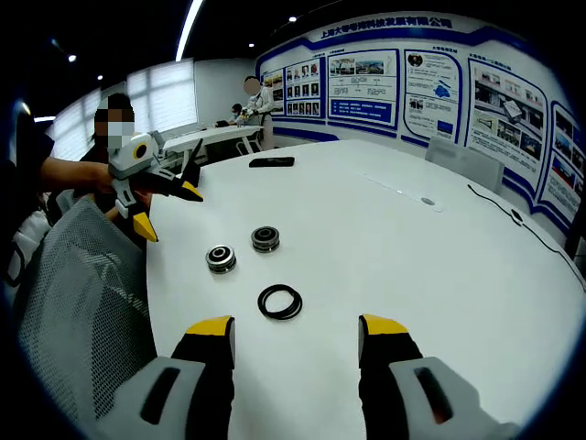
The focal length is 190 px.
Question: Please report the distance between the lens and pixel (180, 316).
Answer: About 0.181 m from the camera.

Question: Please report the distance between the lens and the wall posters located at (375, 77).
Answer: About 1.688 m from the camera.

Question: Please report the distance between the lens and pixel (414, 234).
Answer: About 0.309 m from the camera.

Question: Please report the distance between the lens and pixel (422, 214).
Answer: About 0.368 m from the camera.

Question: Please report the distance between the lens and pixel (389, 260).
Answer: About 0.259 m from the camera.

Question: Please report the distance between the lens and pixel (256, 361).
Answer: About 0.148 m from the camera.

